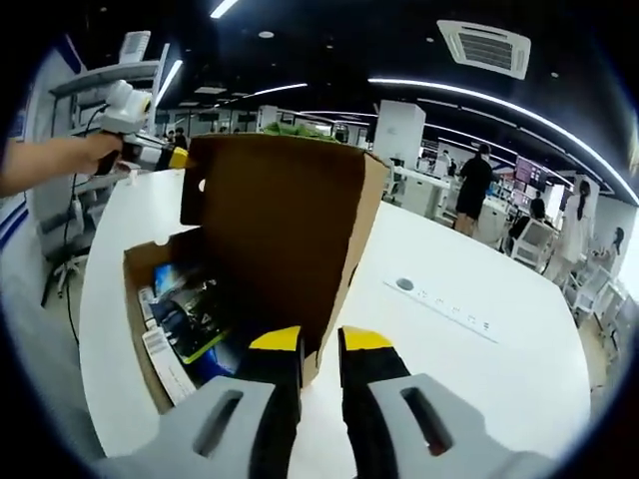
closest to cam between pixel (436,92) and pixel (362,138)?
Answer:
pixel (436,92)
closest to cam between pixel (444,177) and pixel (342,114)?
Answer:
pixel (444,177)
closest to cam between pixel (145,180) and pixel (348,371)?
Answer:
pixel (348,371)
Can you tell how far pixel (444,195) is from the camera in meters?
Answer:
2.79
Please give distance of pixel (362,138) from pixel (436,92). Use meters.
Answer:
2.61
